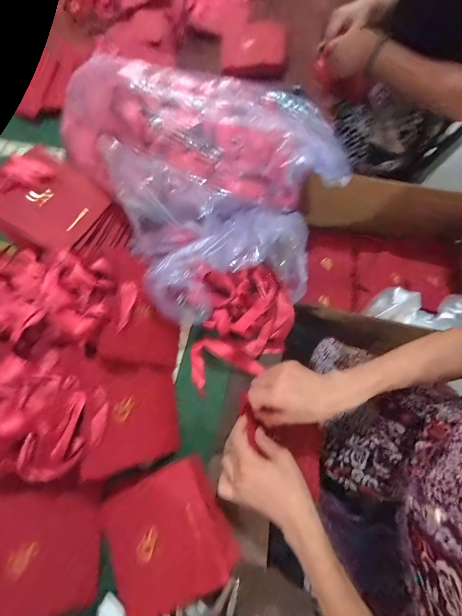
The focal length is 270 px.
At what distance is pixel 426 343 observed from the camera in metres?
0.36

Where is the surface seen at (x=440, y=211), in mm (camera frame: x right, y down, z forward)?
(540, -248, 695)

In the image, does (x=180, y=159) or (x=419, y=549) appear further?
(x=180, y=159)

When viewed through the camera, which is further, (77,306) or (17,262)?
(17,262)

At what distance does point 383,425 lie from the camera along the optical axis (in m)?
0.42

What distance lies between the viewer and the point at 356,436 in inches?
17.09

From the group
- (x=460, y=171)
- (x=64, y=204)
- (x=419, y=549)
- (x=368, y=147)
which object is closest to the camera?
(x=419, y=549)

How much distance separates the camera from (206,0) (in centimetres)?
72.5

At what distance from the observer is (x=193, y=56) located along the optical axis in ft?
2.33

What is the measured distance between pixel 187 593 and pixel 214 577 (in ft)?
0.13

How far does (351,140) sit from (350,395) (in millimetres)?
718

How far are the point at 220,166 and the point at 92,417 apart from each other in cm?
38.5

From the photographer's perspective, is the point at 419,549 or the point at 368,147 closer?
the point at 419,549

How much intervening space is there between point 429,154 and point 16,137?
1.09 m

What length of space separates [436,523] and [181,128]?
1.800 feet

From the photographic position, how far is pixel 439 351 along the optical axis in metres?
0.34

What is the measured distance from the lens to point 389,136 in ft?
2.32

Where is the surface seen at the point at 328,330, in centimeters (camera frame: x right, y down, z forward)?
(22.2, 5.1, 61.5)

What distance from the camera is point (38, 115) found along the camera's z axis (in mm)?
617

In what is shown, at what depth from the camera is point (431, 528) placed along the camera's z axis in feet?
0.84

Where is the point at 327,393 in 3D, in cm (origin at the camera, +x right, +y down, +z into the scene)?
(12.3, 10.9, 34.3)

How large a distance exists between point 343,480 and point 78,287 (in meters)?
0.47

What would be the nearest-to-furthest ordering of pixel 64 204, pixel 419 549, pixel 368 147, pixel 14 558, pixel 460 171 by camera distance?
pixel 419 549 < pixel 14 558 < pixel 64 204 < pixel 368 147 < pixel 460 171
